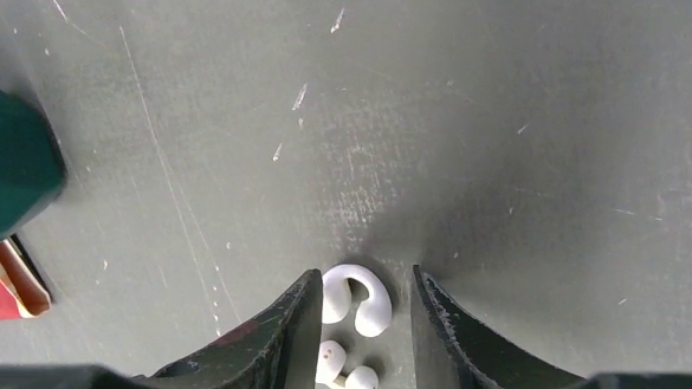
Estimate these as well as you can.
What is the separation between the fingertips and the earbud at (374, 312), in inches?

about 0.6 inches

